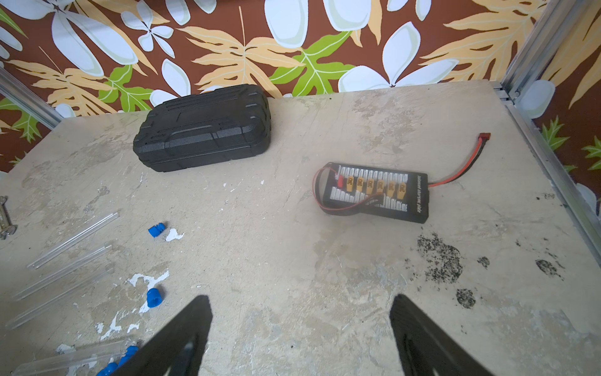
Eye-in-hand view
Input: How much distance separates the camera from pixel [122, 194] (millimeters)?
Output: 415 mm.
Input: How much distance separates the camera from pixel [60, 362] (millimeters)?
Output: 270 mm.
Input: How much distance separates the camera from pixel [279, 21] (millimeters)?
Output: 391 mm.
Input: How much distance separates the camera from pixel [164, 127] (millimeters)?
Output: 389 mm.
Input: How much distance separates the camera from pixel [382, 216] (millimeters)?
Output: 296 mm.
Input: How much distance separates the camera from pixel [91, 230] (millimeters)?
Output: 377 mm.
